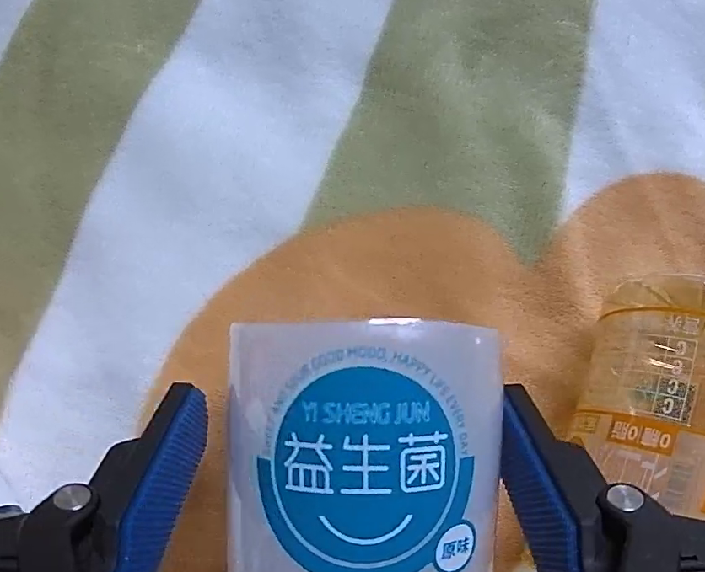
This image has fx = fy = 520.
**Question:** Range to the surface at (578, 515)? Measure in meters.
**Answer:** 0.072 meters

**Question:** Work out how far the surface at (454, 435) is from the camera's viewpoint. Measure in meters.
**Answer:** 0.090 meters

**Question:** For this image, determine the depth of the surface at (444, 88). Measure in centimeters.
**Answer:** 16.1 centimeters

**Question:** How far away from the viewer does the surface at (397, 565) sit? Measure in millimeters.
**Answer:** 83 millimeters

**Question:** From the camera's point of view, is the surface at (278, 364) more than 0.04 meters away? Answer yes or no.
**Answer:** yes

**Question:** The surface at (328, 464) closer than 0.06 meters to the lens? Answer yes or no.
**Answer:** no

